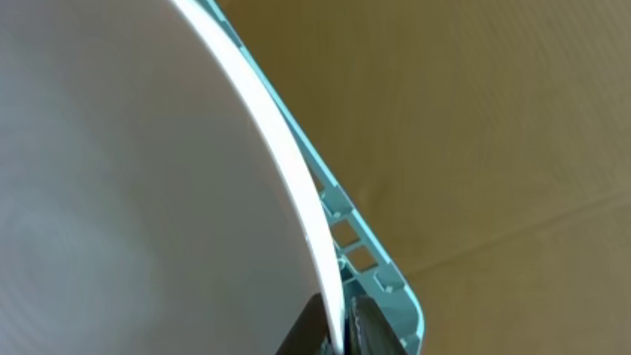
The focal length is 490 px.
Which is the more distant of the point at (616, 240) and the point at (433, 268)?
The more distant is the point at (433, 268).
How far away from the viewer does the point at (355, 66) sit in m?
Approximately 0.473m.
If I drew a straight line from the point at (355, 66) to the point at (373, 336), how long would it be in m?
I'd say 0.420m.
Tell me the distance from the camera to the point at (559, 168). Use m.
About 0.438m from the camera.
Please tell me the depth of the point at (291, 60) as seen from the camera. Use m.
Roughly 0.495m from the viewpoint.
